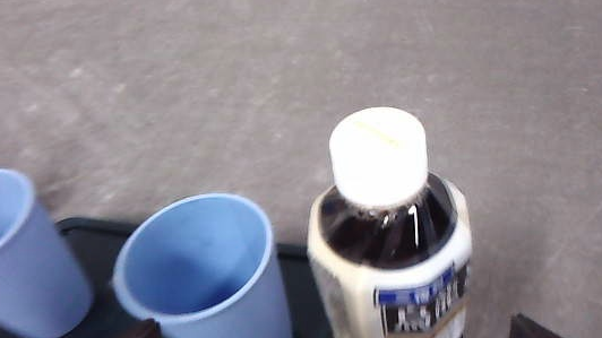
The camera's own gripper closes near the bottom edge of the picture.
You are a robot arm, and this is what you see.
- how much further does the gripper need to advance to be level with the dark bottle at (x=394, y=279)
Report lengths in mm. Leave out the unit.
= 47
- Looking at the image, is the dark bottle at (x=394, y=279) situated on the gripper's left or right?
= right
